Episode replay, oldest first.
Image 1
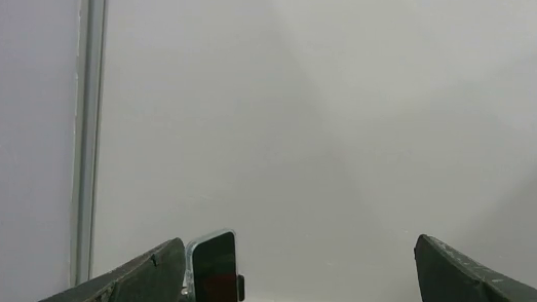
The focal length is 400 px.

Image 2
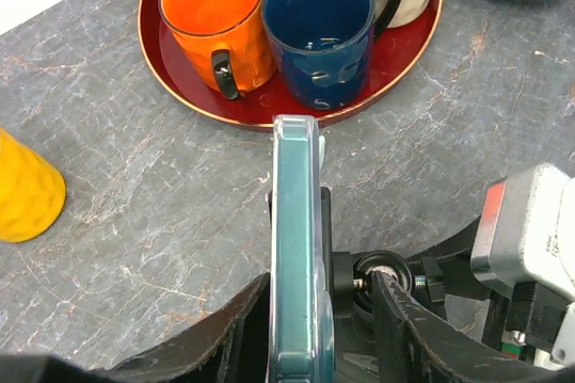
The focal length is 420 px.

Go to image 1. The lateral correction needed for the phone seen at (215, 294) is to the left.
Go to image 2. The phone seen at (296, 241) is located 2 inches from the end effector's fingertips.
